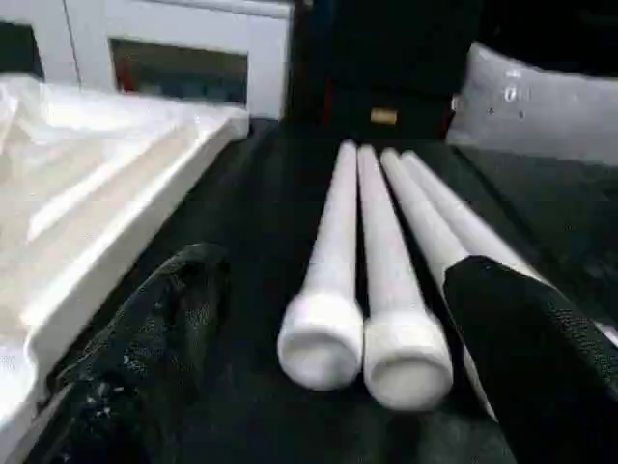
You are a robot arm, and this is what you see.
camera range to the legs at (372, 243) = 12.7 inches.
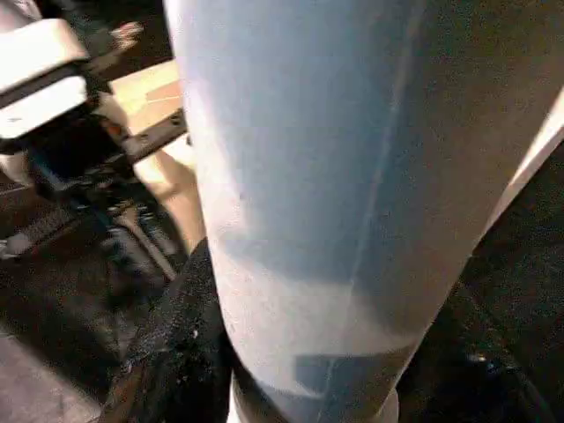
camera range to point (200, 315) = 2.8 inches.
